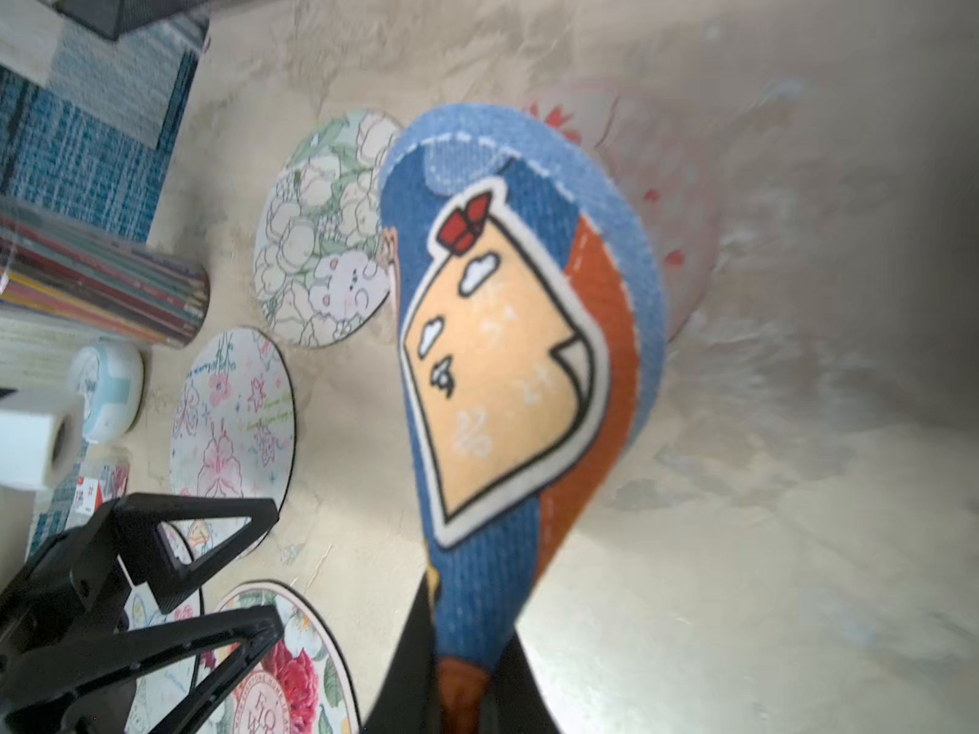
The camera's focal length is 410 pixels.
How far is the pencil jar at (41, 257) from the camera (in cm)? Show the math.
True size ≈ 7.4 cm
Edges: (23, 313), (55, 215)
Apparent size = √((55 - 23)² + (313 - 215)²) = 103 px
Distance from the camera = focal length · true size / apparent size = 410 · 7.4 / 103 = 29.5 cm
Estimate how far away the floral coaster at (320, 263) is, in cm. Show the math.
True size ≈ 18.1 cm
Edges: (317, 346), (331, 121)
Apparent size = √((331 - 317)² + (346 - 121)²) = 225 px
Distance from the camera = focal length · true size / apparent size = 410 · 18.1 / 225 = 33.0 cm
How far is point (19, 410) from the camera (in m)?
0.157
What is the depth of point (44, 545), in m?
0.201
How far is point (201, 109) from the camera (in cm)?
47.5
